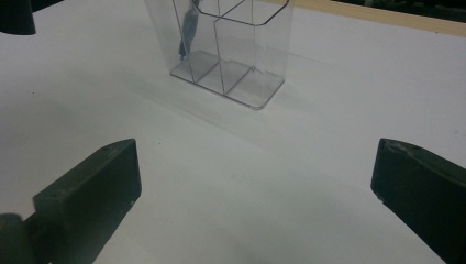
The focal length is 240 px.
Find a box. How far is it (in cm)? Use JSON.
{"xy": [248, 50], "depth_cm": 18.9}
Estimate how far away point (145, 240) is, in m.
0.17
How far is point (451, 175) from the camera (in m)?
0.06
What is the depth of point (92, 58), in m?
0.32
